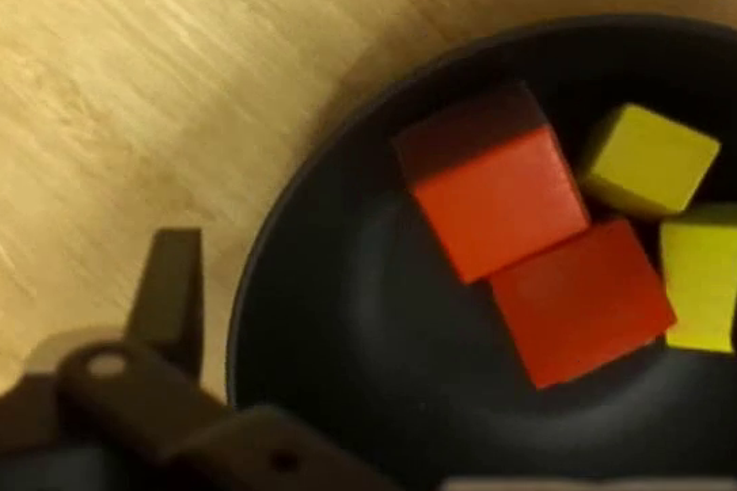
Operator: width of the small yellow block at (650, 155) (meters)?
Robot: 0.030 m
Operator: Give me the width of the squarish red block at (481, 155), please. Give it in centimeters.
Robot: 3.6 cm
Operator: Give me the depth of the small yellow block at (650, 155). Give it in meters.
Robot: 0.257 m
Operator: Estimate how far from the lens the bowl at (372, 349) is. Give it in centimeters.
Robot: 29.0 cm
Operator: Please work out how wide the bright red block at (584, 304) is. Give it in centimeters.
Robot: 4.0 cm
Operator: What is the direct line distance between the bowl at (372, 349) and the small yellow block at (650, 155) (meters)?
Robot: 0.095 m
